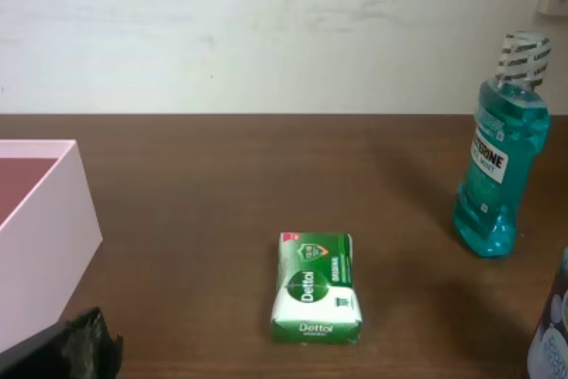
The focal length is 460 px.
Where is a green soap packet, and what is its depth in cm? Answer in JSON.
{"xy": [315, 316], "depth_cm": 28.5}
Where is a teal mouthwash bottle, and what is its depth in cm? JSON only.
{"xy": [512, 114], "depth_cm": 32.8}
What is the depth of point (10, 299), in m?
0.239
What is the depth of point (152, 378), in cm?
27.1
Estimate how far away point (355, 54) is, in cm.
59.8
